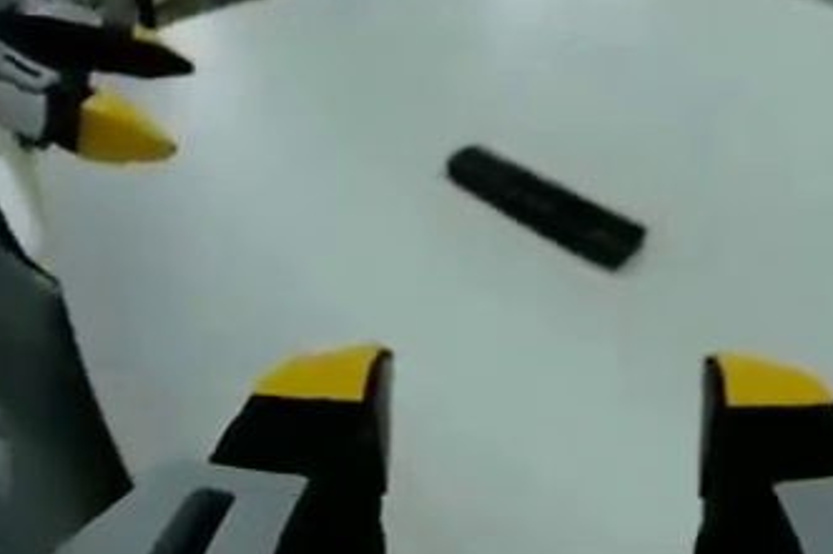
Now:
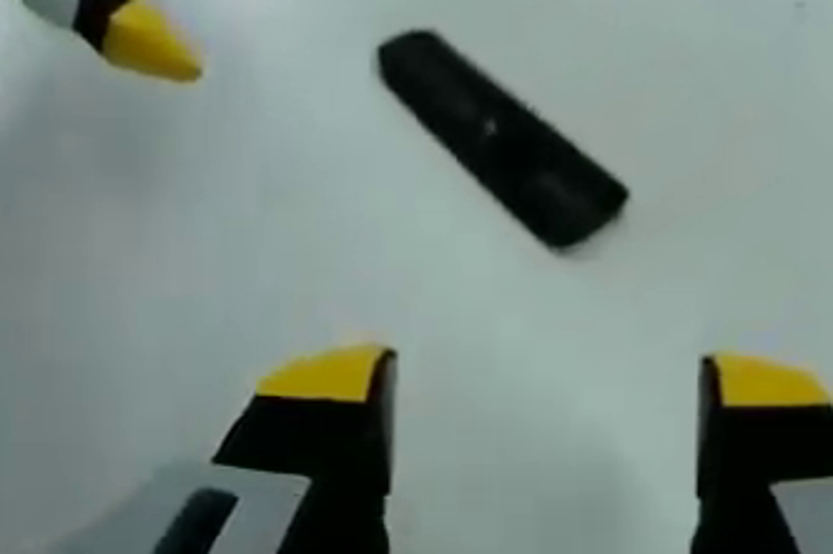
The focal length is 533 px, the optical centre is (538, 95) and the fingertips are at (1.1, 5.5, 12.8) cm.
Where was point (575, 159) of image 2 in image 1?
[583, 206]
